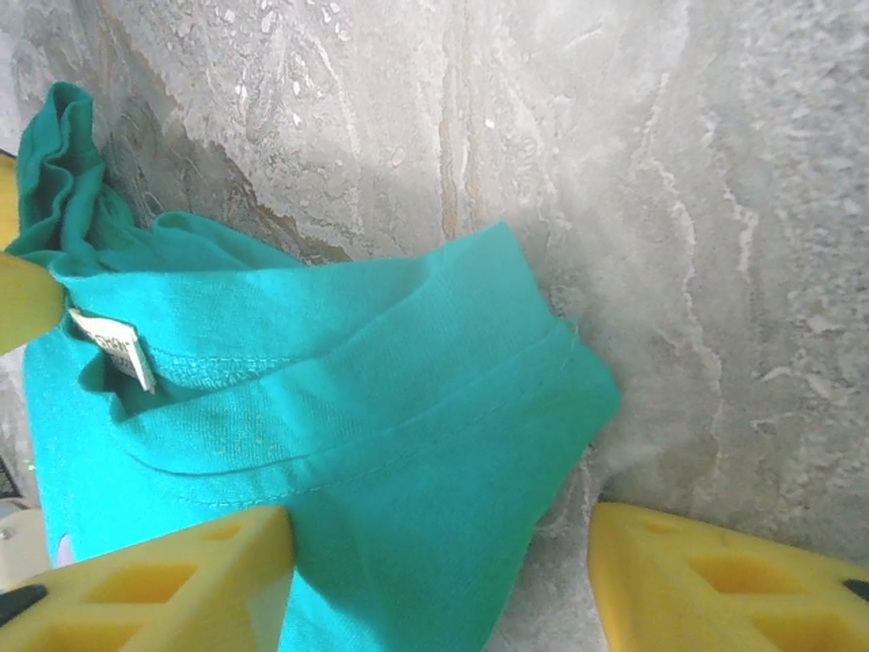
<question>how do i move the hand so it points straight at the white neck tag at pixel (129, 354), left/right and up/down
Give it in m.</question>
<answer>0.069 m left, 0.016 m up</answer>
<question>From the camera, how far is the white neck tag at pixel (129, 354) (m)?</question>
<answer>0.117 m</answer>
